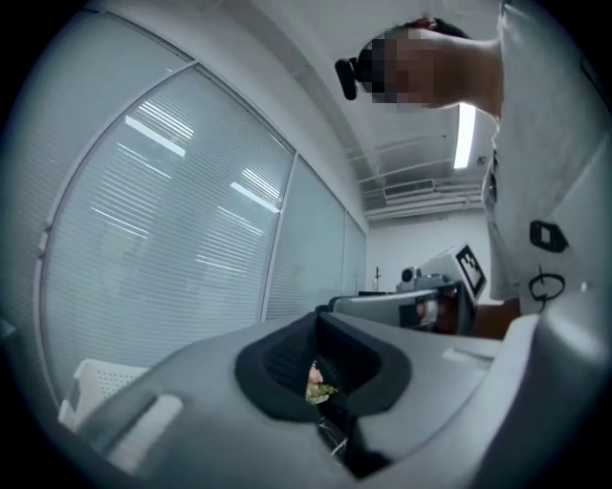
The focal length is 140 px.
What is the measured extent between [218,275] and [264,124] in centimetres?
125.1

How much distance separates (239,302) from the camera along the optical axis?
78.4 cm

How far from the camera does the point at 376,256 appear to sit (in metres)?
2.830

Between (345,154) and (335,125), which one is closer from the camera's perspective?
(335,125)

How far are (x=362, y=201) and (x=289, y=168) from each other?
2183mm

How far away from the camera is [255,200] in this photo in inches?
36.83

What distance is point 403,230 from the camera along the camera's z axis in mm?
2674

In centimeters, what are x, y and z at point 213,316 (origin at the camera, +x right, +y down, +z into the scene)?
(-52.6, 39.9, 65.0)

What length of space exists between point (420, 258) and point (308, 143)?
269.8cm

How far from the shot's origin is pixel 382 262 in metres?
2.731

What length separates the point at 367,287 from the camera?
2722mm

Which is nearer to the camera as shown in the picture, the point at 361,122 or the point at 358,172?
the point at 361,122

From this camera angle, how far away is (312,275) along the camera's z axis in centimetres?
137.6

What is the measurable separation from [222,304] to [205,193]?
2.070 ft

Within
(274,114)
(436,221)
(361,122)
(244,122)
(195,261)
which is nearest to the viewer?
(195,261)

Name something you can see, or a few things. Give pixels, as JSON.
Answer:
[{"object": "flowers", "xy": [317, 384]}]

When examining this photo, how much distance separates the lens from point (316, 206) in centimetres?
152.3

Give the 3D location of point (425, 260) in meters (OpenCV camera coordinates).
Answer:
(2.156, 0.309, 2.272)
